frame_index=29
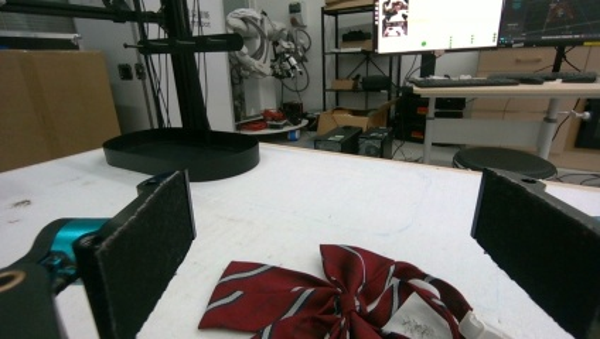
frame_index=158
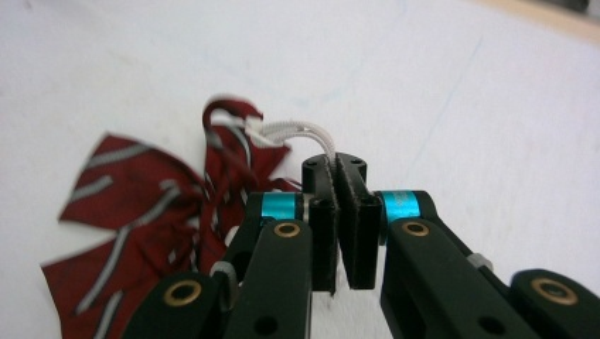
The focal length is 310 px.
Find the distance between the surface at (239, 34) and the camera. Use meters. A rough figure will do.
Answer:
Approx. 0.3 metres.
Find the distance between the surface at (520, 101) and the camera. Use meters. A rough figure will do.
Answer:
Approx. 0.2 metres.
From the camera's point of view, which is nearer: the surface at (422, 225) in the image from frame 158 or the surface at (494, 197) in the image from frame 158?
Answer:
The surface at (422, 225) in the image from frame 158.
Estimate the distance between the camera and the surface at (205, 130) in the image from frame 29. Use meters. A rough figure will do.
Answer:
Approx. 0.6 metres.
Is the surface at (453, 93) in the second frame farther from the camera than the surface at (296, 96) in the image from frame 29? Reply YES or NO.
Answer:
NO.
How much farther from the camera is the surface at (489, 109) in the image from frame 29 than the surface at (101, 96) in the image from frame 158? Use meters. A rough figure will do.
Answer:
1.9 metres.
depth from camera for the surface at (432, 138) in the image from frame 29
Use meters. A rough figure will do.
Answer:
Approx. 1.8 metres.
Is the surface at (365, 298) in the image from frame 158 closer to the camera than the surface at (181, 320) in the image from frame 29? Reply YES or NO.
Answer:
YES.
